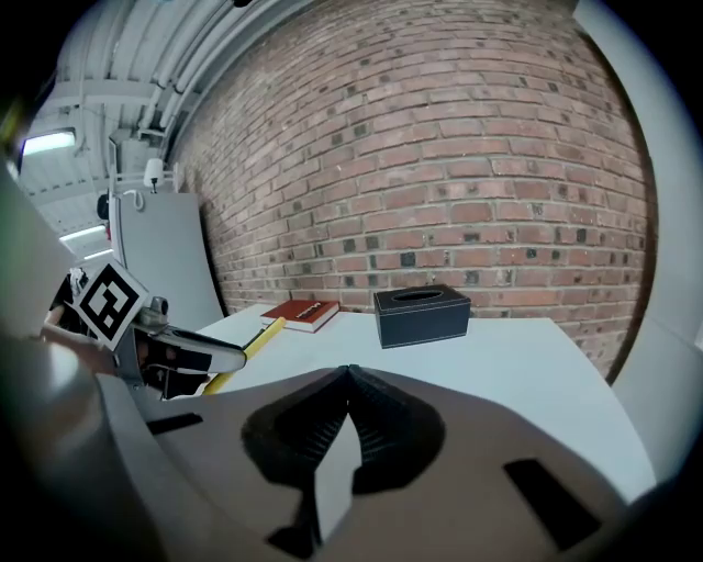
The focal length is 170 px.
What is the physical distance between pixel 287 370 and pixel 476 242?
544 millimetres

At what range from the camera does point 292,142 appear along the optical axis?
481mm

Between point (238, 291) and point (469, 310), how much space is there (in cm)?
107.4

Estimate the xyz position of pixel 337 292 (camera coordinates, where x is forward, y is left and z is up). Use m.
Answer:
(0.579, 0.049, -0.039)

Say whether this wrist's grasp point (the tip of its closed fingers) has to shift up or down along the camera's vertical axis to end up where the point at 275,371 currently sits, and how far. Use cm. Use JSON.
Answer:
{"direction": "down", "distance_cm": 14.3}

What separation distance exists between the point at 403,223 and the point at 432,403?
438mm

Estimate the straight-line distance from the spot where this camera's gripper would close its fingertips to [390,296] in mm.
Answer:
299

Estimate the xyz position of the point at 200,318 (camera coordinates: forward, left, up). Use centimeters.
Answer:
(78.1, 91.1, -22.5)

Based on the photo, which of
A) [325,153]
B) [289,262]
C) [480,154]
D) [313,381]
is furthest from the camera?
[289,262]

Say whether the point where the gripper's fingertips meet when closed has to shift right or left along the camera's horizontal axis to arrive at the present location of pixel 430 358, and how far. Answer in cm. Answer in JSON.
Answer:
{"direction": "right", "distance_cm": 16.1}

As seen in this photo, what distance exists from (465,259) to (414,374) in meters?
0.317

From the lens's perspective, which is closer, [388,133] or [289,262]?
[388,133]

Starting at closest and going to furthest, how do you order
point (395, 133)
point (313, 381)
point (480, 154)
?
point (313, 381)
point (480, 154)
point (395, 133)

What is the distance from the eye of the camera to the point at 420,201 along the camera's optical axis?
39.3 cm

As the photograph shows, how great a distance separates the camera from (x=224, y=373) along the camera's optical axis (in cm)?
15.0

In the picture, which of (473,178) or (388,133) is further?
(388,133)

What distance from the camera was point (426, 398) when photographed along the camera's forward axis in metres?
0.064

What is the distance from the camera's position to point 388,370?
284 millimetres

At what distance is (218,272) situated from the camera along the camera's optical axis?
0.939 m

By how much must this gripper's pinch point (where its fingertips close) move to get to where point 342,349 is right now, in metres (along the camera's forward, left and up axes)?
(0.265, 0.016, -0.107)

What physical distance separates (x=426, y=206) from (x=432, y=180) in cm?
7.1

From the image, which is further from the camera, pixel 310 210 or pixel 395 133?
pixel 310 210

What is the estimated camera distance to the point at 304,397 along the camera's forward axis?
66mm

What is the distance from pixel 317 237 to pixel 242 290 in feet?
2.041

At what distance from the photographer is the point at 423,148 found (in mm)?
346

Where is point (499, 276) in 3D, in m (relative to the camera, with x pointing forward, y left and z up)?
(0.354, -0.390, 0.015)

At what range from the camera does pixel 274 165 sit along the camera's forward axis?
53.9 centimetres
